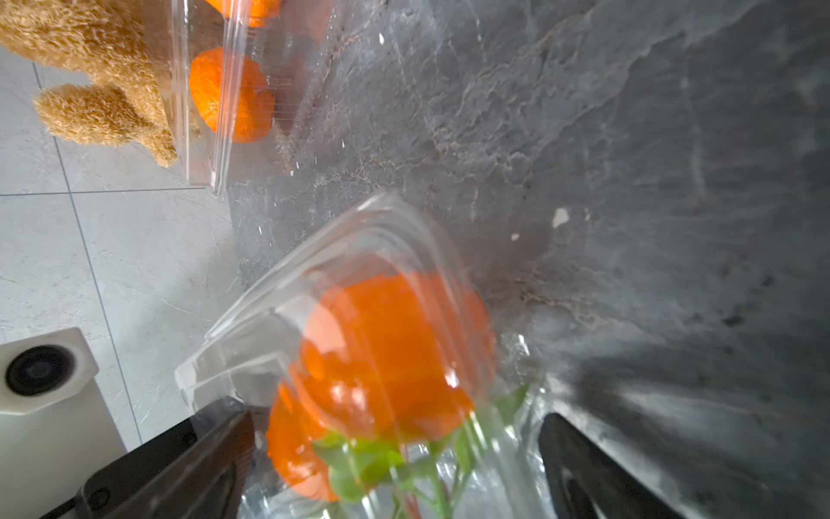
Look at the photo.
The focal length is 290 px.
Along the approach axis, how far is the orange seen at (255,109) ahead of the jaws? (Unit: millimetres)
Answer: 186 millimetres.
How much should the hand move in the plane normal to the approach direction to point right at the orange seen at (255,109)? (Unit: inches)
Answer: 4.5 inches left, 3.4 inches up.
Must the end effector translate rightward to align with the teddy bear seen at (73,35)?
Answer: No.
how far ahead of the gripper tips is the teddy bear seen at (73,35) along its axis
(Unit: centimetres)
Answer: 16.7 centimetres.
